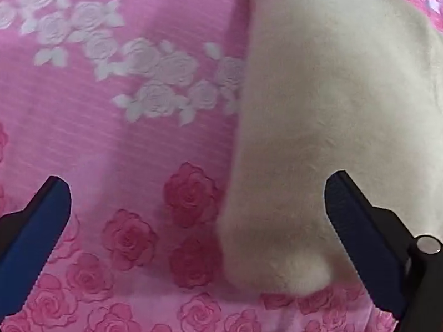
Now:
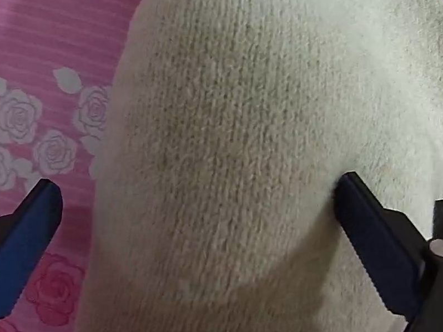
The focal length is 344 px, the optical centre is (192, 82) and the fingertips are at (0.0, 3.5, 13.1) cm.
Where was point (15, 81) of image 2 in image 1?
[179, 45]
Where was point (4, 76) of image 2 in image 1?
[171, 40]
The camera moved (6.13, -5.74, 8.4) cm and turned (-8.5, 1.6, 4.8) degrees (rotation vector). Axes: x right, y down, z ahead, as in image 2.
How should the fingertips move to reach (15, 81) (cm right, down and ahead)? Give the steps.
Match in image 1: (179, 45)
Lens distortion: too large to triangulate
Estimated depth ≈ 14.2 cm
Right of the camera ≈ -8.1 cm
Down from the camera ≈ 0.0 cm
Offset = (right, down, depth) − fingertips = (-8.1, 0.0, 14.2) − (0.0, 3.5, 13.1) = (-8.1, -3.5, 1.1) cm
Between the fingers? no
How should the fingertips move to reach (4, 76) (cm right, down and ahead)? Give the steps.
Match in image 1: (171, 40)
Lens distortion: too large to triangulate
Estimated depth ≈ 14.0 cm
Right of the camera ≈ -8.6 cm
Down from the camera ≈ -0.3 cm
Offset = (right, down, depth) − fingertips = (-8.6, -0.3, 14.0) − (0.0, 3.5, 13.1) = (-8.6, -3.8, 0.9) cm
Between the fingers? no
